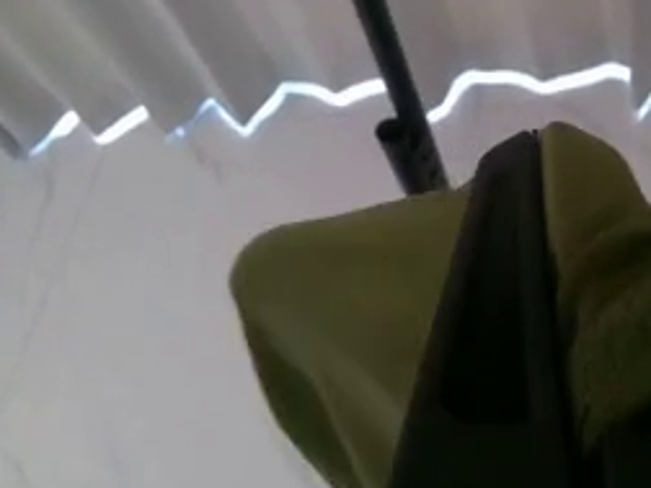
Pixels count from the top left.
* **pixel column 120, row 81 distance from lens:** 1.72 meters.
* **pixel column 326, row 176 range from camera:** 1.61 meters.
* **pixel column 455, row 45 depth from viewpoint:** 1.54 meters.
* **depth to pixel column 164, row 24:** 1.57 meters.
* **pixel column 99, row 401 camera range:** 1.54 meters.
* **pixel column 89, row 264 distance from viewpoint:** 1.71 meters.
